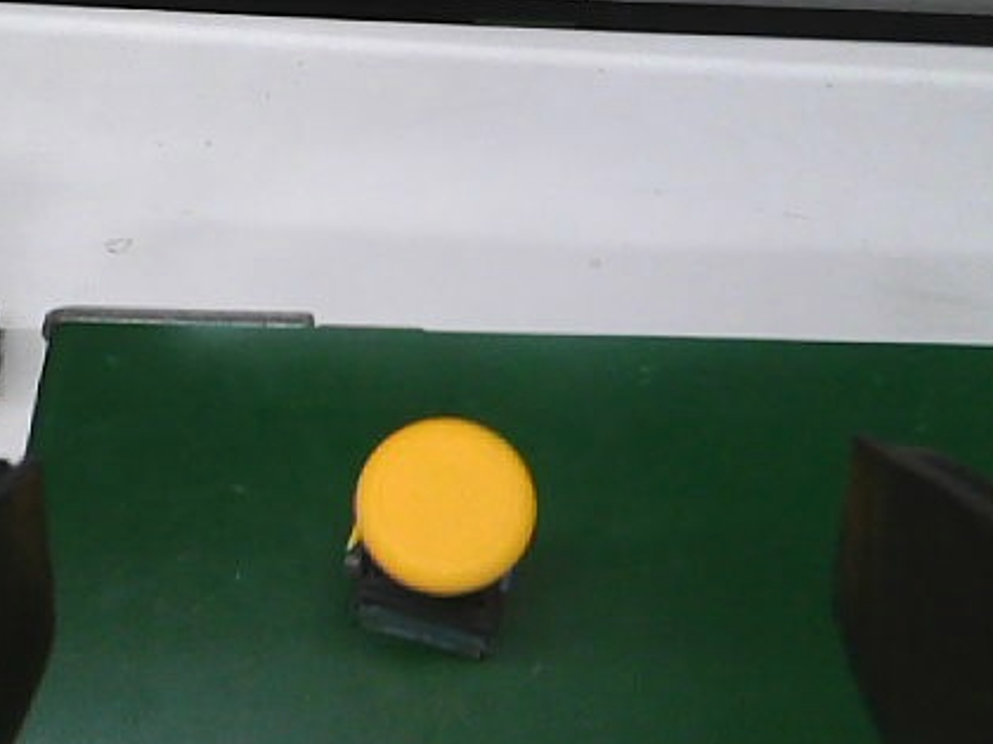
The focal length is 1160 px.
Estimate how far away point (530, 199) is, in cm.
45.0
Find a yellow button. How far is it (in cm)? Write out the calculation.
Position in the image: (445, 504)
Edge pixels: (355, 506), (535, 506)
Apparent size = 535 - 355 = 180 px
Physical size ≈ 4.1 cm
Depth = focal length * physical size / apparent size = 1160 * 4.1 / 180 = 26.4 cm
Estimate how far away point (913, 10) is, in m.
0.498
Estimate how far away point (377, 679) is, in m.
0.295
